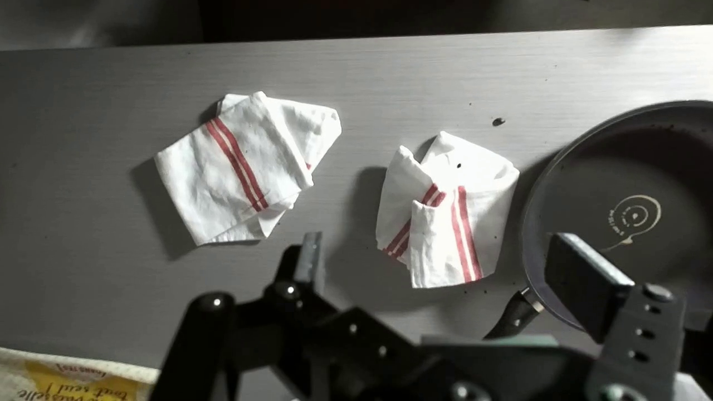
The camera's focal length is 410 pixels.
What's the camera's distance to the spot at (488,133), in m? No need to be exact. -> 0.53 meters.
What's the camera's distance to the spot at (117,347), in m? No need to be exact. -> 0.73 meters.
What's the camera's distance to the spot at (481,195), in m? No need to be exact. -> 0.52 meters.
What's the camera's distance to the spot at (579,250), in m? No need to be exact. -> 0.14 meters.
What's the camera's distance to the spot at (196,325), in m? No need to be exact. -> 0.10 meters.
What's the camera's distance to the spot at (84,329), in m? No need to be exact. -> 0.73 meters.
